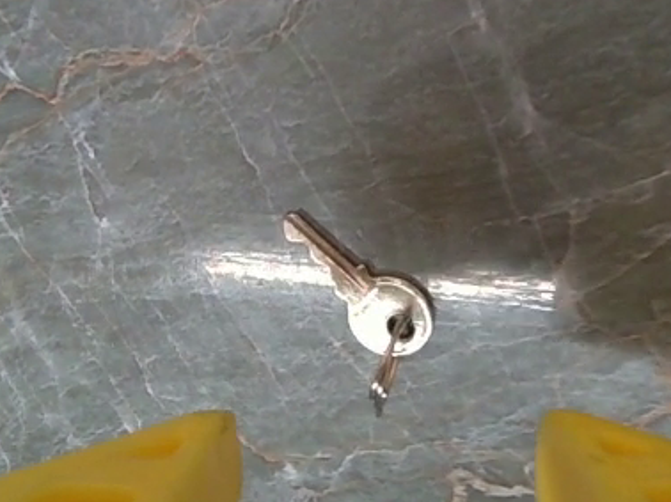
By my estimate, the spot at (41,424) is 16.0 cm from the camera.
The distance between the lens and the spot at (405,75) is 9.9 cm.
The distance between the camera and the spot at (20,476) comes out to 7.8 cm.
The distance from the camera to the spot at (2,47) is 12.2 cm.
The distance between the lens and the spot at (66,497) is 7.7 cm.
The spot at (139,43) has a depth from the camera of 11.2 cm.
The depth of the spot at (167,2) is 10.7 cm.
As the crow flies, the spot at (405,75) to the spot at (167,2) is 4.0 cm.
